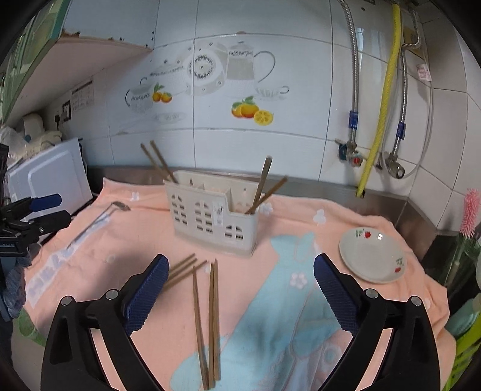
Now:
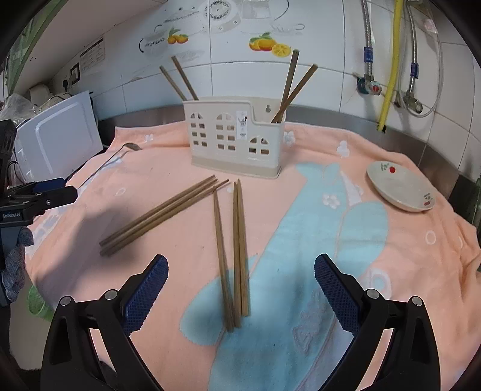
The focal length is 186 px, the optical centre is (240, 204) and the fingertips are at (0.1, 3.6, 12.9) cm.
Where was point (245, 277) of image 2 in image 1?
[217, 353]
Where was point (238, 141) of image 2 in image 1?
[215, 227]
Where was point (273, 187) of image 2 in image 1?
[246, 268]
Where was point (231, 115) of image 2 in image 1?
[208, 204]
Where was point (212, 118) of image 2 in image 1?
[191, 203]
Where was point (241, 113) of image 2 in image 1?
[217, 203]
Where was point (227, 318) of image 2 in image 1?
[203, 381]
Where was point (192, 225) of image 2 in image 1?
[175, 305]
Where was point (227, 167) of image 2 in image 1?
[206, 245]
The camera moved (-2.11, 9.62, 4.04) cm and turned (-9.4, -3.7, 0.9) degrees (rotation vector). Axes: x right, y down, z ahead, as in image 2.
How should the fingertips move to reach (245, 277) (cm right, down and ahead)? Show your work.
Same point in image 1: (217, 353)
Lens distortion: too large to triangulate
Depth by eye ≈ 19.1 cm
Right of the camera ≈ 0.6 cm
Down from the camera ≈ 7.9 cm
Offset = (right, down, depth) - fingertips = (0.6, 7.9, 19.1) - (0.1, 3.6, 12.9) = (0.5, 4.3, 6.2) cm
Would closing now pinch that exact spot? no
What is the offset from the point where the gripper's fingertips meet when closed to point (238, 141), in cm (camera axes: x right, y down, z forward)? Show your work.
Same point in image 1: (215, 227)
Lens distortion: small
Corrected for the turn = (215, 227) rotated by (9.4, 3.7, -0.9) degrees = (227, 197)
Disparity in y = 197 - 141 = 56 px
Pixels from centre = 197 - 204 = -7 px
Depth = (focal length × move down - pixels from centre × move ahead) / disparity = (186 × 9.62 - (-7) × 4.04) / 56 = (1789.32 - (-28.28)) / 56 = 1817.6 / 56 = 32.5 cm
Right of the camera ≈ -0.2 cm
Down from the camera ≈ -11.4 cm
Offset = (right, down, depth) - fingertips = (-0.2, -11.4, 32.5) - (0.1, 3.6, 12.9) = (-0.3, -15.0, 19.6) cm
Would closing now pinch that exact spot? no
